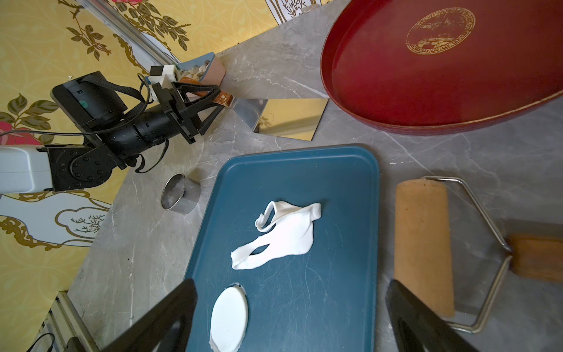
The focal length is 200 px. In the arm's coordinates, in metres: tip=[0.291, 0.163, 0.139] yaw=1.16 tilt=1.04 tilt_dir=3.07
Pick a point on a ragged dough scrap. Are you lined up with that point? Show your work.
Ragged dough scrap: pixel (283, 234)
Where the gripper would land, going straight down: (353, 291)
Offset right in the image ≈ -0.075 m
Offset up in the image ≈ 0.056 m
Image right, in the arm's axes = (cos(yaw), sin(yaw)) = (cos(1.16), sin(1.16)) = (0.399, 0.917)
Image up, in the arm's axes = (-sin(yaw), cos(yaw)) = (-0.917, 0.399)
Move = offset right × image right + offset up × image up = -0.075 × (0.399, 0.917) + 0.056 × (-0.917, 0.399) = (-0.081, -0.046) m
Target = tip + move = (0.291, 0.163) + (-0.081, -0.046) = (0.210, 0.117) m
Distance to move = √((-0.081)² + (-0.046)²) = 0.093 m
Lined up (within 0.02 m)? 0.093 ≥ 0.02, so no
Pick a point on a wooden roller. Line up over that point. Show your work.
Wooden roller: pixel (422, 244)
Where the gripper would land, going straight down: (353, 291)
Offset right in the image ≈ 0.064 m
Offset up in the image ≈ 0.030 m
Image right, in the arm's axes = (cos(yaw), sin(yaw)) = (cos(1.16), sin(1.16)) = (0.399, 0.917)
Image up, in the arm's axes = (-sin(yaw), cos(yaw)) = (-0.917, 0.399)
Move = offset right × image right + offset up × image up = 0.064 × (0.399, 0.917) + 0.030 × (-0.917, 0.399) = (-0.002, 0.071) m
Target = tip + move = (0.291, 0.163) + (-0.002, 0.071) = (0.289, 0.234) m
Distance to move = √((-0.002)² + 0.071²) = 0.071 m
Already lined up (within 0.02 m)? 0.071 ≥ 0.02, so no
